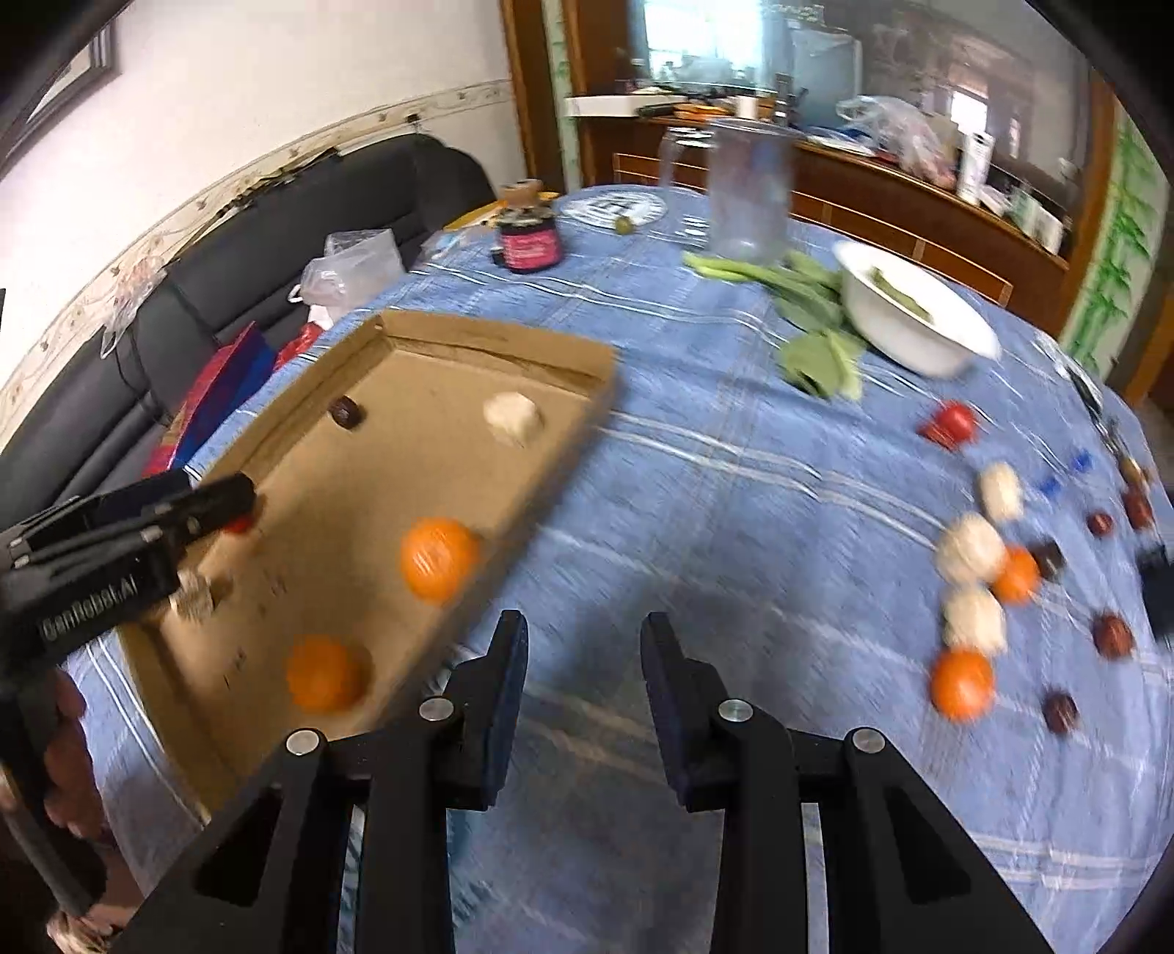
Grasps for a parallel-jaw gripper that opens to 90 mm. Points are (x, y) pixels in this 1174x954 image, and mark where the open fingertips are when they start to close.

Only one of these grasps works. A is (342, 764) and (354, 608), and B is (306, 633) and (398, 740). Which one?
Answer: A

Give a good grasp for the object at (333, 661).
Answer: [[313, 738], [357, 629]]

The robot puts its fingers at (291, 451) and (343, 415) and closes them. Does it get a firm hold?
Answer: No

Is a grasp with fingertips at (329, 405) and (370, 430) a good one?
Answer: Yes

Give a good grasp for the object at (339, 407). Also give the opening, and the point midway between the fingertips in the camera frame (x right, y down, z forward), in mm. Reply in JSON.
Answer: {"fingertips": [[328, 437], [365, 400]], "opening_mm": 38, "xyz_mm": [-158, -60, 273]}

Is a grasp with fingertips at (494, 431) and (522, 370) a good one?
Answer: No

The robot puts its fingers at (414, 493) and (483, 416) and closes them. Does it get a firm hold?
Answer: No

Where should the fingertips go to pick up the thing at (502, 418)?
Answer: [[472, 437], [557, 414]]

